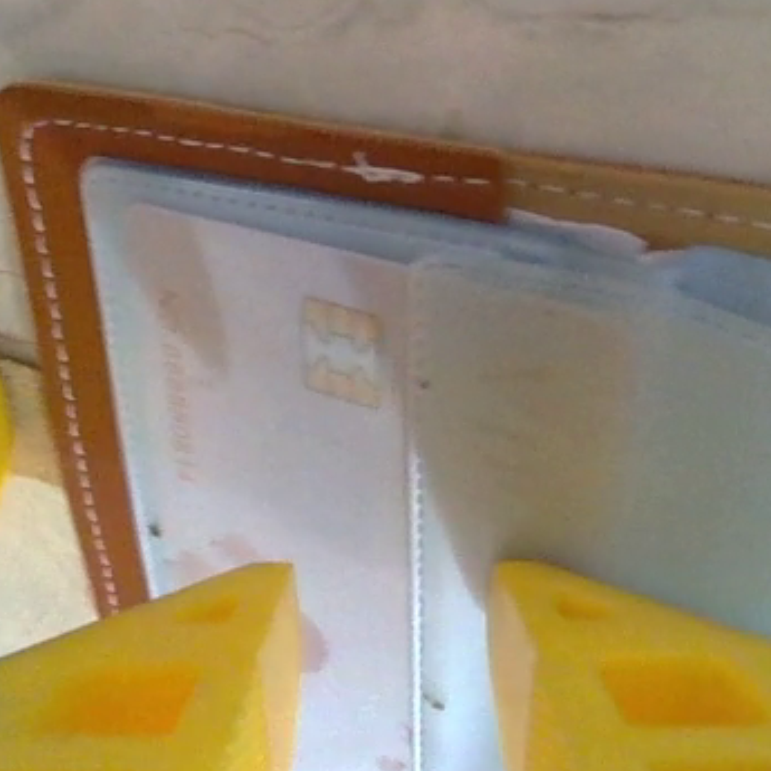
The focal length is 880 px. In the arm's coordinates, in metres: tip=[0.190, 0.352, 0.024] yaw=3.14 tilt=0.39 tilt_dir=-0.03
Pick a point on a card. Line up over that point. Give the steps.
Card: pixel (269, 410)
Going straight down, the gripper lands at: (411, 574)
Error right in the image ~ -0.017 m
Error up in the image ~ 0.017 m
Image right, in the arm's axes = (cos(yaw), sin(yaw)) = (cos(3.14), sin(3.14)) = (-1.000, 0.002)
Image up, in the arm's axes = (-sin(yaw), cos(yaw)) = (-0.002, -1.000)
Move = error right * image right + error up * image up = -0.017 * (-1.000, 0.002) + 0.017 * (-0.002, -1.000) = (0.017, -0.017) m
Target = tip + move = (0.190, 0.352) + (0.017, -0.017) = (0.207, 0.335) m
Distance to move = sqrt(0.017**2 + (-0.017)**2) = 0.024 m
Lined up before moving (within 0.02 m)? 0.024 >= 0.02, so no
